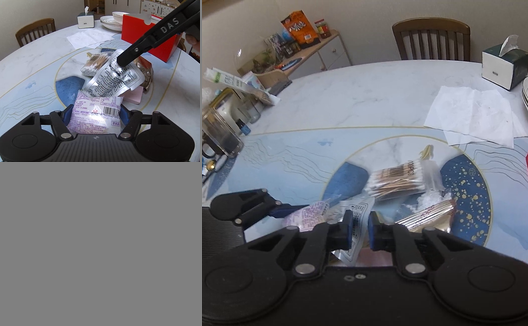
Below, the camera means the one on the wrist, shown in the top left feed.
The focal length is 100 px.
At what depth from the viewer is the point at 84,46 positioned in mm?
340

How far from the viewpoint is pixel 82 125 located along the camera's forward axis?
4.38 inches

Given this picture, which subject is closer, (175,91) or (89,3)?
(175,91)

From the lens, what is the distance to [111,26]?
1.333 ft

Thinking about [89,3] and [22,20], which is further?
[89,3]

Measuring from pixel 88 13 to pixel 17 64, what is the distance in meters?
0.450

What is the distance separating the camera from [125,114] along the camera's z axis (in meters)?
0.105

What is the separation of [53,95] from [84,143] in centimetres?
17.6

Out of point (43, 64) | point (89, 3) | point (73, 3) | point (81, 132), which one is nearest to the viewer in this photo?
point (81, 132)

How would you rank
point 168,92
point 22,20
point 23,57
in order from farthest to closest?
point 22,20, point 23,57, point 168,92

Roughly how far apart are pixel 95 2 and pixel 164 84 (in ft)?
10.197

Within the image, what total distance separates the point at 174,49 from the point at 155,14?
1743mm

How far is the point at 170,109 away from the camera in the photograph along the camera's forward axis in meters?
0.171

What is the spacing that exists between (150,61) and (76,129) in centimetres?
27.9

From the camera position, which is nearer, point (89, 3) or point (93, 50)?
point (93, 50)

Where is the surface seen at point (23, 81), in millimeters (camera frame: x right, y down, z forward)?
(-220, 0, 231)

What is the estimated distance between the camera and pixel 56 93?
0.205 metres

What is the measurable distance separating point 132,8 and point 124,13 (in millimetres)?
1766

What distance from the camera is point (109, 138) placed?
57 mm

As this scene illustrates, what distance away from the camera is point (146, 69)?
19.0 centimetres

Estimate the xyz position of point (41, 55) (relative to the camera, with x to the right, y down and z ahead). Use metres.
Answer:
(-0.210, -0.092, 0.314)

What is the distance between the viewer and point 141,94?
0.615 feet

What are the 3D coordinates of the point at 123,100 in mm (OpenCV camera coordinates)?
(45, 39, 192)
